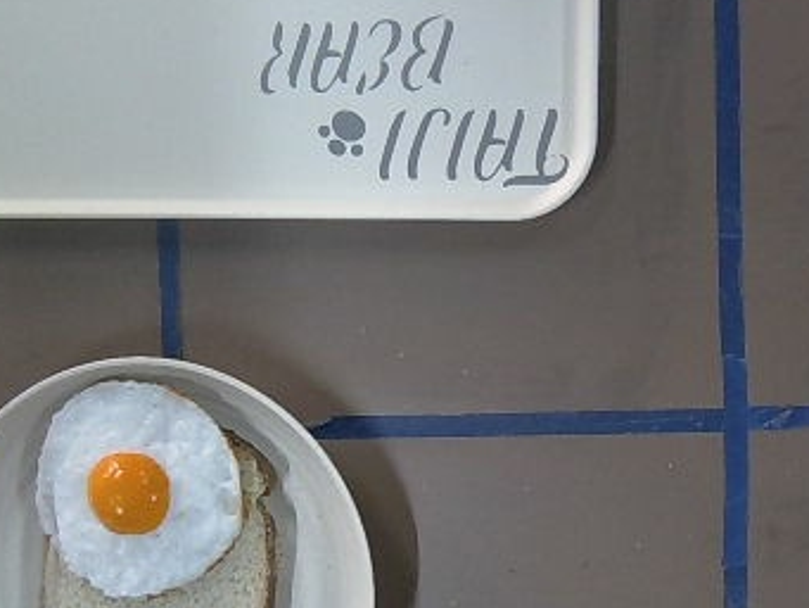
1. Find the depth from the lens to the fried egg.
About 45.8 centimeters
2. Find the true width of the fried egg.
About 8.9 centimeters
